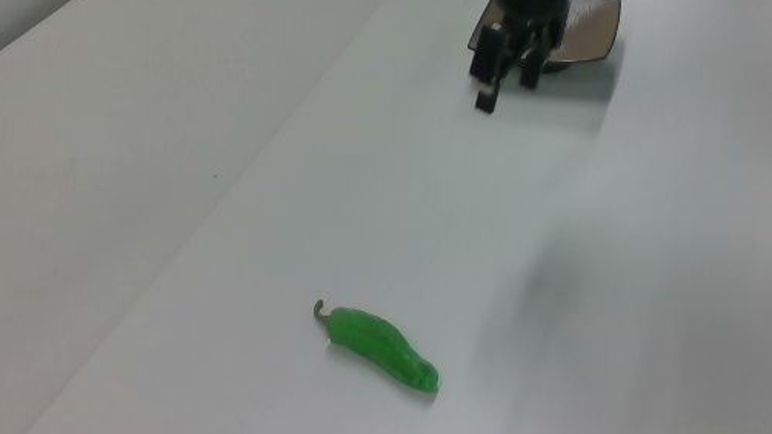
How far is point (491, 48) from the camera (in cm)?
96.0
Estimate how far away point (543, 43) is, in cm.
102.0
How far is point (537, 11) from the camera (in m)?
0.950
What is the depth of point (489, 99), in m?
1.000
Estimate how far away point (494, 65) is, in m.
0.957
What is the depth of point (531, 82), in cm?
107.3
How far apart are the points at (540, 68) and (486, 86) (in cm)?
10.0
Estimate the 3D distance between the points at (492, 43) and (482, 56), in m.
0.018
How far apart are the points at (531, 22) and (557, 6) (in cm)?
3.7
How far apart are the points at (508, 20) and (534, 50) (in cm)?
10.1
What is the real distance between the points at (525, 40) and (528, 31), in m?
0.010
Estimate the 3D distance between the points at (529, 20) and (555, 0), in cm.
3.9
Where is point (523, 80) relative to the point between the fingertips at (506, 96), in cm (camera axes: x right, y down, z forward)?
2.3, -2.1, 3.0
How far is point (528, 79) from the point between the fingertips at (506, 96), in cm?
4.3
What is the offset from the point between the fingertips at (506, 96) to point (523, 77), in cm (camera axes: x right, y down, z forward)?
2.3, -2.4, 2.8
